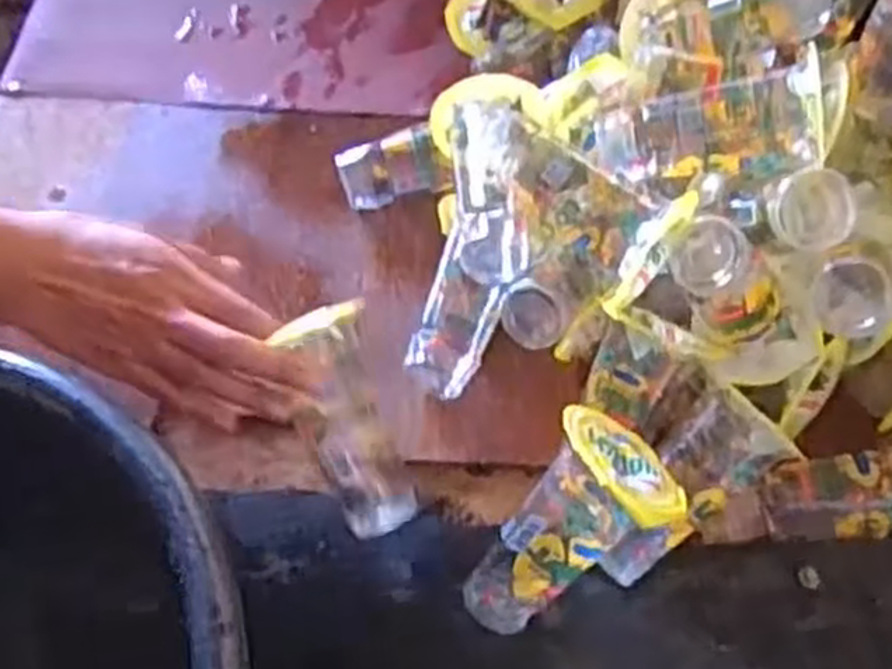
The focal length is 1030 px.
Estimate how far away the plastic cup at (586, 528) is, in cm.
54.6
